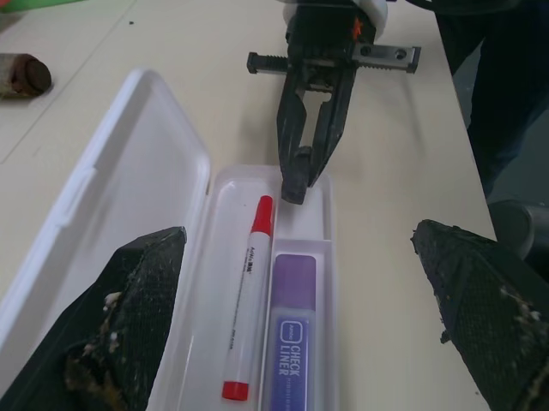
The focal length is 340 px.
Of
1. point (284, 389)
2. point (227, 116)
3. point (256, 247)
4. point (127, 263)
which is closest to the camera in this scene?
point (127, 263)

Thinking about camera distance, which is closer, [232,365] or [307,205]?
[232,365]

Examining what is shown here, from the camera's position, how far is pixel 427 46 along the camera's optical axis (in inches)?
14.42

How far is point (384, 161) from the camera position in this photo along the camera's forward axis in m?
0.270

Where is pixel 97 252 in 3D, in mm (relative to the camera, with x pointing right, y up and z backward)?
(-77, -19, -148)

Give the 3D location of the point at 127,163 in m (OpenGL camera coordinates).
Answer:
(-0.073, 0.022, -0.171)

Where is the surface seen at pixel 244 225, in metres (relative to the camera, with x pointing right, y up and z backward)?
(-0.020, -0.013, -0.238)

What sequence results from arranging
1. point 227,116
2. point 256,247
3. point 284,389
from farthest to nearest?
point 227,116, point 256,247, point 284,389

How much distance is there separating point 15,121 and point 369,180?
1.132 ft

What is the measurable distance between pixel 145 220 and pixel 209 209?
68 millimetres

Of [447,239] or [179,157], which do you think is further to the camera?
[179,157]

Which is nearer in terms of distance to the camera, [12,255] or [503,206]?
[12,255]

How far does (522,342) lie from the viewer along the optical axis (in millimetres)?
60

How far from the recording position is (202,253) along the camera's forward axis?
0.742 ft

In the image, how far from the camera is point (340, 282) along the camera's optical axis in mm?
216

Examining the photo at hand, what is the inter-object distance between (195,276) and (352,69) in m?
0.158

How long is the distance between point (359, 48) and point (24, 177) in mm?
286

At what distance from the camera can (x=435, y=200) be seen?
247mm

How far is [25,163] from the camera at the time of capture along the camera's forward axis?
0.983 ft

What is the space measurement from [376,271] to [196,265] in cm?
11.5

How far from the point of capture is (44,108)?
0.348 m

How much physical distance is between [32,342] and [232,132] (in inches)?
8.62

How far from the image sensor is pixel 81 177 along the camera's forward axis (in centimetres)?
13.7
